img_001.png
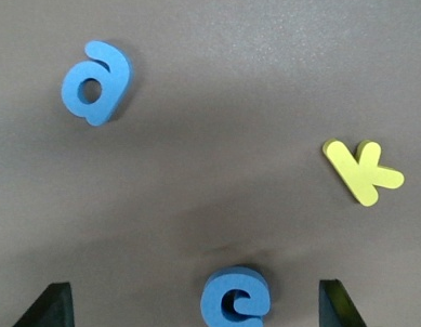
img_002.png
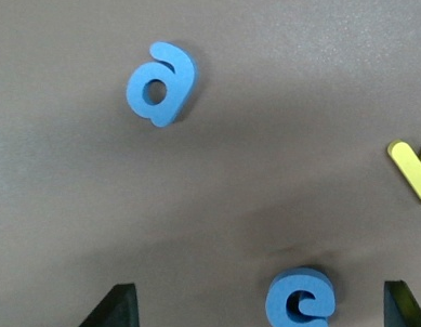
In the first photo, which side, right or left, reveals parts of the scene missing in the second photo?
right

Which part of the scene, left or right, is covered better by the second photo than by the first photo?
left

